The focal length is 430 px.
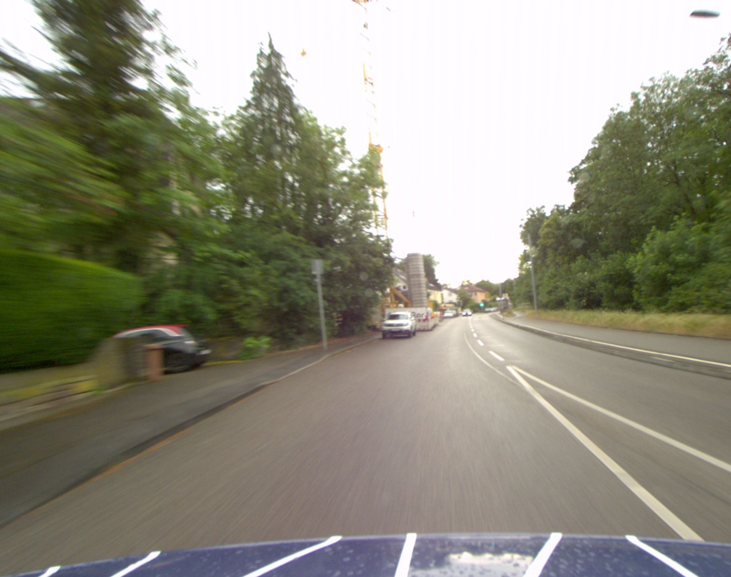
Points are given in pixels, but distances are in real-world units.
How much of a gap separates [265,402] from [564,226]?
40972 millimetres

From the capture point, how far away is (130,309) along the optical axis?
9.45 meters

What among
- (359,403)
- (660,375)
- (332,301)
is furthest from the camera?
(332,301)

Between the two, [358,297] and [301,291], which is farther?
[358,297]

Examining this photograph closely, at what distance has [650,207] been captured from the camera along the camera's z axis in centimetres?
2527

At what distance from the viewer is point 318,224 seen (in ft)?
70.6

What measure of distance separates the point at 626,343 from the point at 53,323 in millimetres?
15311

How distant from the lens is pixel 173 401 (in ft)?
28.5

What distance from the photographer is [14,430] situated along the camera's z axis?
7.02m

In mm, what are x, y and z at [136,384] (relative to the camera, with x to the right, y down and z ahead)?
(-5081, 2209, 10142)

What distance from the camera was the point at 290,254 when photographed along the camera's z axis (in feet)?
60.1

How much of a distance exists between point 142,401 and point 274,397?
2478 millimetres

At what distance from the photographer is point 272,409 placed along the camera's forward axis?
315 inches

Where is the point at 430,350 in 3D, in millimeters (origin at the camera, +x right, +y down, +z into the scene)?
(2721, 2548, 17065)

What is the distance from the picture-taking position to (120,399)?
29.8ft

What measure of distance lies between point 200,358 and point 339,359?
466 cm

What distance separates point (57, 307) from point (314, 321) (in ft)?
48.3

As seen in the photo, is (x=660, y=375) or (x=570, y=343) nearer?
(x=660, y=375)

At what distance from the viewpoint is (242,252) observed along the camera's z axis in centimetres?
1955

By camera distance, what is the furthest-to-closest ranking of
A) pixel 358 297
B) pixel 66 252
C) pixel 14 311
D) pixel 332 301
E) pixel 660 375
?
1. pixel 358 297
2. pixel 332 301
3. pixel 66 252
4. pixel 660 375
5. pixel 14 311

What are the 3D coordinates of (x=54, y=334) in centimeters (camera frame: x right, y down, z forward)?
(-500, 78, 756)

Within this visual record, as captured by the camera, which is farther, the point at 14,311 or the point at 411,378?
the point at 411,378

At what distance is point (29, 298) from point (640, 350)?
1431 centimetres
